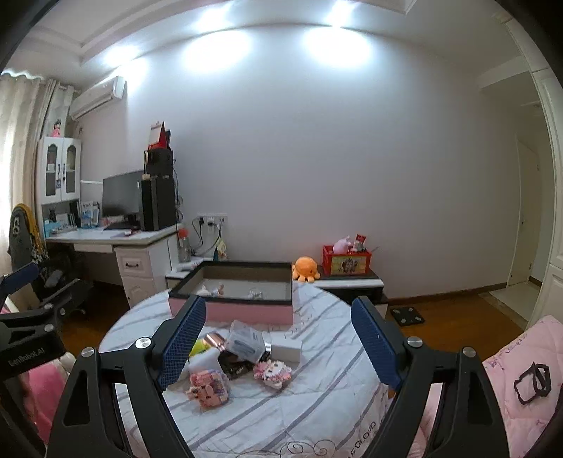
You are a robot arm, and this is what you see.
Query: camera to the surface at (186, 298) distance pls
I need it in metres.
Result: 0.424
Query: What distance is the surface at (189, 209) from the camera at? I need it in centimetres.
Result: 159.2
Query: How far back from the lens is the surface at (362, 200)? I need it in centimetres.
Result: 151.8
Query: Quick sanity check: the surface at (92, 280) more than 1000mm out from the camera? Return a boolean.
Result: true
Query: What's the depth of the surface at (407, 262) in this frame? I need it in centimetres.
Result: 160.8
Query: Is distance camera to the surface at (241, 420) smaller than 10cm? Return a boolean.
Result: false
